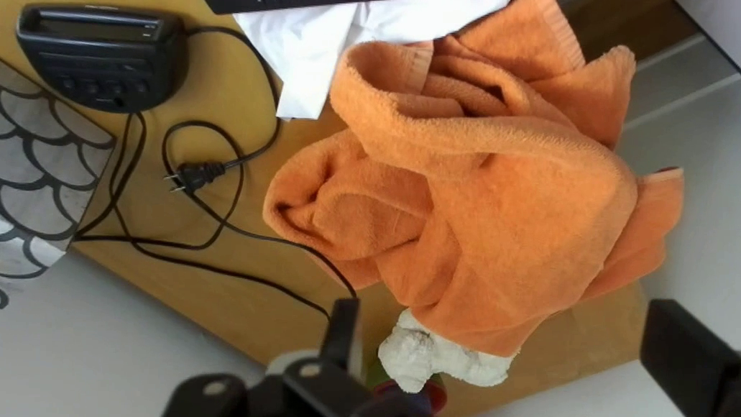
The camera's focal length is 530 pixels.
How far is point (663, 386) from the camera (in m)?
0.15
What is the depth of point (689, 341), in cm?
13.5
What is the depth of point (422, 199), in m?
0.46
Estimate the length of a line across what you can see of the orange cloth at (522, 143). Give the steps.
Real size ≈ 32.2 cm
Edge pixels: (344, 274), (635, 62)
Apparent size = √((635 − 344)² + (274 − 62)²) = 360 px
